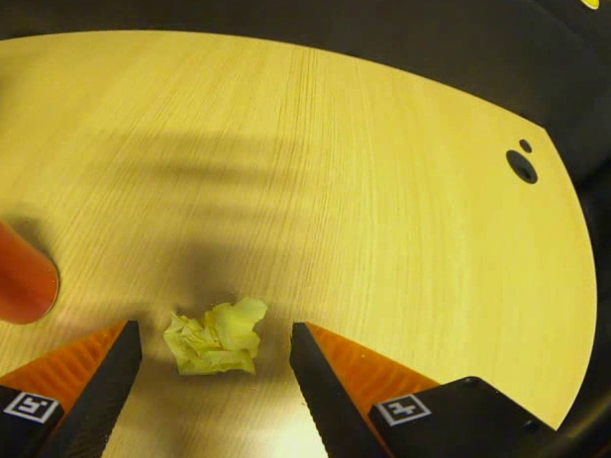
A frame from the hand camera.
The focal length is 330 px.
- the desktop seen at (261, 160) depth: 23cm
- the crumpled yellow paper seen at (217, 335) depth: 15cm
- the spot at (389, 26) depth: 29cm
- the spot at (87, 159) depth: 19cm
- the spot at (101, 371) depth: 9cm
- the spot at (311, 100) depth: 28cm
